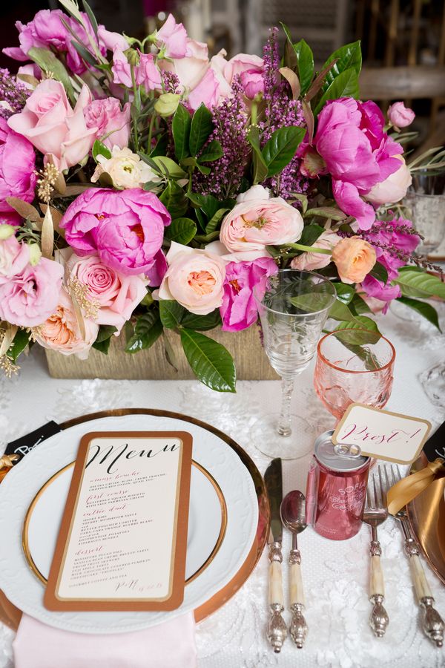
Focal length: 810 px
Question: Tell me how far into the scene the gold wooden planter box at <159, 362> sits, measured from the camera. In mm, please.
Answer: 1021 mm

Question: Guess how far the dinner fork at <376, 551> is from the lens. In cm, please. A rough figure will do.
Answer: 79 cm

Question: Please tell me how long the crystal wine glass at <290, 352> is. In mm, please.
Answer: 201 mm

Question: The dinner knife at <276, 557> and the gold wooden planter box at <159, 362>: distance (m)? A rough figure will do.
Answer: 0.32 m

